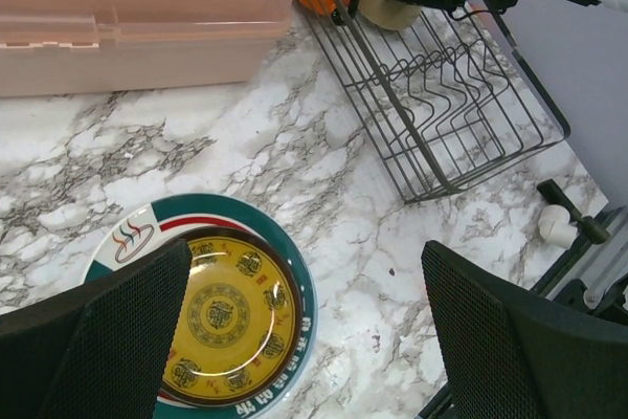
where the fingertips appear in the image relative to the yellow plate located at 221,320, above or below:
above
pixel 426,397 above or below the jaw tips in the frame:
below
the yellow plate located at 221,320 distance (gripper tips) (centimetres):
24.2
